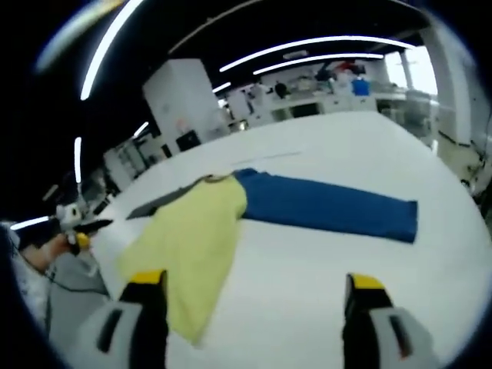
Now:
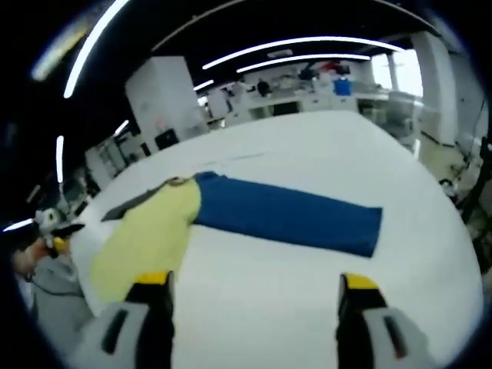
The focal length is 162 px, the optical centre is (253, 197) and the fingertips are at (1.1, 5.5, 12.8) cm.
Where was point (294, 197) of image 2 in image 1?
[335, 192]
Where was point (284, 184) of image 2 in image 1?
[323, 180]
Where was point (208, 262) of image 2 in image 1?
[265, 255]
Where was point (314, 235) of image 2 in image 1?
[362, 225]
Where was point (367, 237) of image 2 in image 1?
[407, 226]
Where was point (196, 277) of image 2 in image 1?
[247, 271]
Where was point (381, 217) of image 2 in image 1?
[417, 209]
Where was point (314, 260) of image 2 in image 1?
[365, 248]
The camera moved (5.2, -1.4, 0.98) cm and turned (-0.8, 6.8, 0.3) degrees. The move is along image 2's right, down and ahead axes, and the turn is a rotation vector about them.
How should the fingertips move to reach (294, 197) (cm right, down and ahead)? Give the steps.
Match in image 1: (335, 192)
Lens distortion: too large to triangulate
Depth by eye ≈ 26.8 cm
Right of the camera ≈ 6.9 cm
Down from the camera ≈ 0.1 cm
From the fingertips = (right, down, depth) - fingertips = (6.9, 0.1, 26.8) - (1.1, 5.5, 12.8) = (5.8, -5.4, 14.0) cm
Would closing now pinch that exact spot? no
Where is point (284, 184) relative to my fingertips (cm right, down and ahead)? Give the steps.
Match in image 1: (323, 180)
Lens distortion: too large to triangulate
Depth by eye ≈ 30.9 cm
Right of the camera ≈ 6.1 cm
Down from the camera ≈ -2.5 cm
From the fingertips = (right, down, depth) - fingertips = (6.1, -2.5, 30.9) - (1.1, 5.5, 12.8) = (5.0, -8.0, 18.1) cm
Would closing now pinch that exact spot? no
